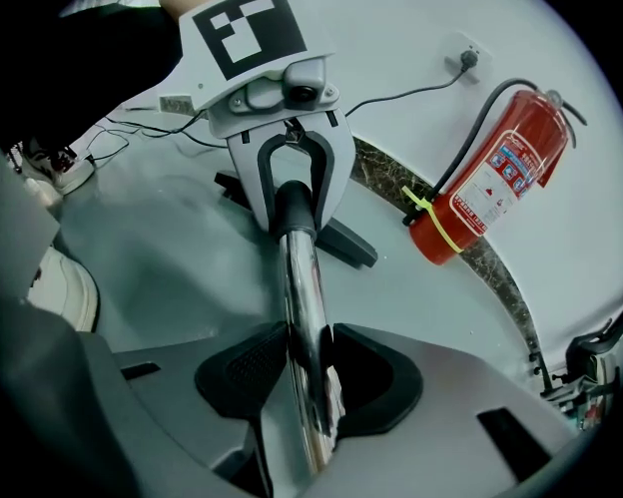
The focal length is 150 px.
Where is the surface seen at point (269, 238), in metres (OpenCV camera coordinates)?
(-0.060, -0.015, 0.208)

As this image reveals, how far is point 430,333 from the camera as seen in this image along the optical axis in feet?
0.651

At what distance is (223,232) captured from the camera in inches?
7.47

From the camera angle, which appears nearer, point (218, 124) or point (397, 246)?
point (218, 124)

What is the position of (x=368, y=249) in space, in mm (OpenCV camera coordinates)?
(78, 1, 198)

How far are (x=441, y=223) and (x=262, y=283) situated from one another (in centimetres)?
35.7

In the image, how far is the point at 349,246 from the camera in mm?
193

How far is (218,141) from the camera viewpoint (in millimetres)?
327

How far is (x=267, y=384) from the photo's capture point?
0.067 meters

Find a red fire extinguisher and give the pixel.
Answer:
[488, 183]

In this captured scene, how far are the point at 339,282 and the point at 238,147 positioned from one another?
0.193m

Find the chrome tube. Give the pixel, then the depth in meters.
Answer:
(301, 292), 0.106 meters

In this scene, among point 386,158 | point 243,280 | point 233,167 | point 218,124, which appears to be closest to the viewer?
point 218,124

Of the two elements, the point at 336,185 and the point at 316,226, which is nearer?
the point at 336,185

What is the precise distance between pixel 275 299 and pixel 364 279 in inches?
5.28

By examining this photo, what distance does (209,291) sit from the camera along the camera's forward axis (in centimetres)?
14.5

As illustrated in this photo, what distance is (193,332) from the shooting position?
11.7 centimetres

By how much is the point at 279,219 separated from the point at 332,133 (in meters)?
0.091

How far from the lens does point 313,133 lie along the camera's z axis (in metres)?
0.108
